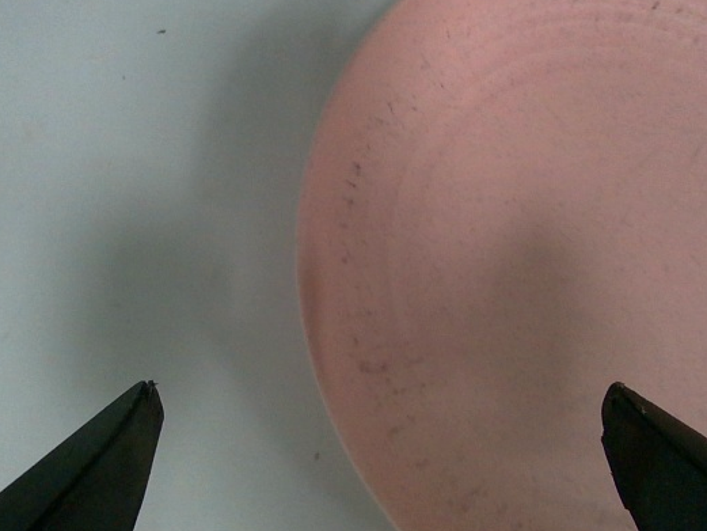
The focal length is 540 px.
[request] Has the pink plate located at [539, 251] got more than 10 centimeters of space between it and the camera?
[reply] yes
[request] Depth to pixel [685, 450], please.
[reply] The estimated depth of pixel [685, 450] from the camera is 8.3 centimeters.
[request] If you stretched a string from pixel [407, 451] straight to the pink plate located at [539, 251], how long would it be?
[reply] Between pixel [407, 451] and the pink plate located at [539, 251], the distance is 7.4 centimeters.
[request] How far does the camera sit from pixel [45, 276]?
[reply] The camera is separated from pixel [45, 276] by 15.4 centimeters.
